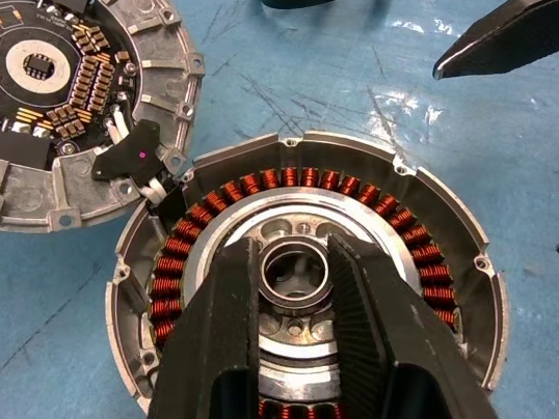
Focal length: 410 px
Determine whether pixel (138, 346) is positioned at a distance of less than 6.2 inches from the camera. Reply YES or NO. YES
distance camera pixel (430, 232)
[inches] About 4.7 inches
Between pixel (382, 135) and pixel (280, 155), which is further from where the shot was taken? Pixel (382, 135)
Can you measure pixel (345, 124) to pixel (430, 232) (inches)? About 3.1 inches
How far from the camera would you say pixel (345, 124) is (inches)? About 7.2 inches
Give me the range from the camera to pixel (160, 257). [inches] About 4.5 inches
